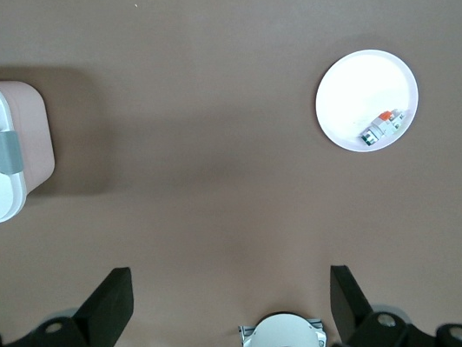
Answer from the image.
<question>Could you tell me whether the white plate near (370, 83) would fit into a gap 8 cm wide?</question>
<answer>no</answer>
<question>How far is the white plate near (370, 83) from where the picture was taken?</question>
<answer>61.2 cm</answer>
